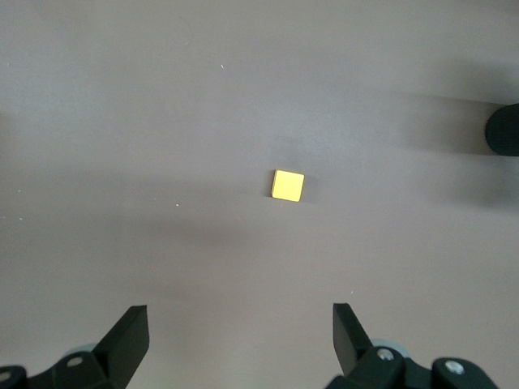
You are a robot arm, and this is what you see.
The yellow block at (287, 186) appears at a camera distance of 561 mm.
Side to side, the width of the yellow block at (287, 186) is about 51 mm.
